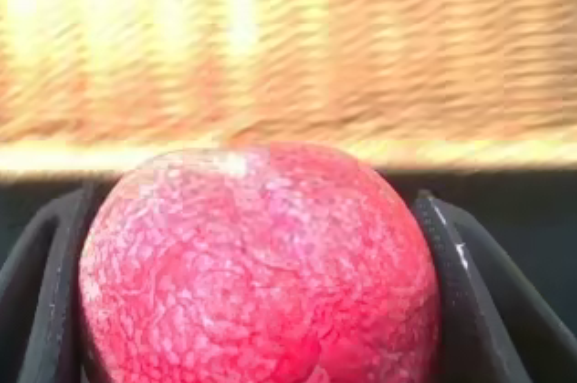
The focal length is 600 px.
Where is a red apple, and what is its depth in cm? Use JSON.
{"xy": [258, 272], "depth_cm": 8.5}
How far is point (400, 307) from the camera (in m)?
0.094
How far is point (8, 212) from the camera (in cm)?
24.6
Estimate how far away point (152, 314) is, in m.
0.087
